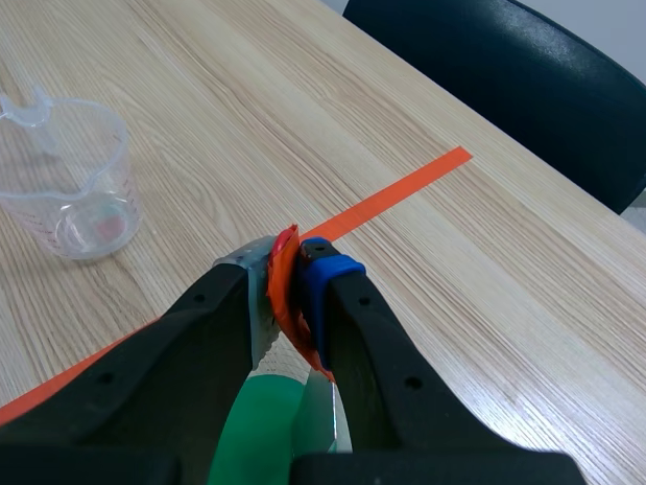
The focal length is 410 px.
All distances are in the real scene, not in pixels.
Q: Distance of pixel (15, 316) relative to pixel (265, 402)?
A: 7.4 inches
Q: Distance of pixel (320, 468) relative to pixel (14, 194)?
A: 10.6 inches
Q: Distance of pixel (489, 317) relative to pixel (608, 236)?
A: 6.4 inches
